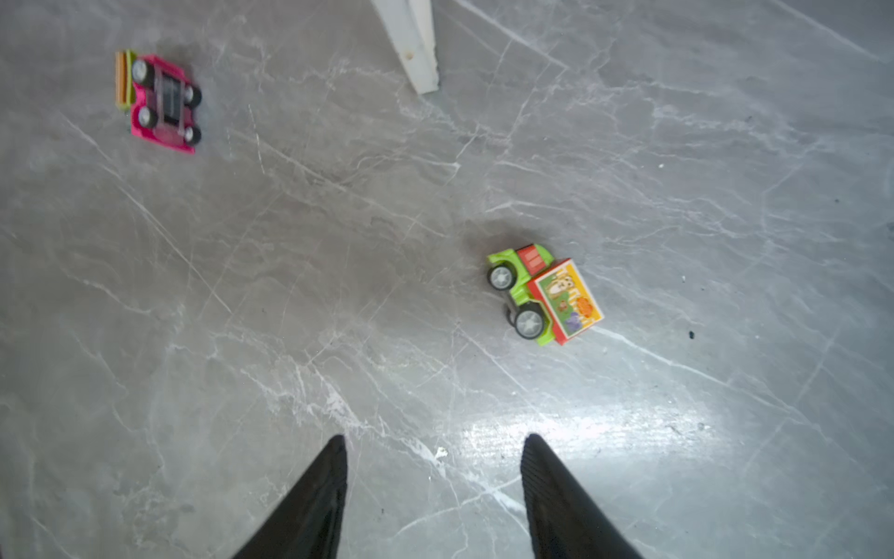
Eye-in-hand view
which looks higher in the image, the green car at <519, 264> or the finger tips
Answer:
The green car at <519, 264> is higher in the image.
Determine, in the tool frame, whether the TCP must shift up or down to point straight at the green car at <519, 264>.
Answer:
You'd move up.
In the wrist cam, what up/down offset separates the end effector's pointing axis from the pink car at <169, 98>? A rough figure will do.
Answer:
Nudge it 0.09 m up.
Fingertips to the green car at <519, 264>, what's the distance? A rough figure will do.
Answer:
About 0.08 m.
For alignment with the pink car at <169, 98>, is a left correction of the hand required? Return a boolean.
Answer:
True
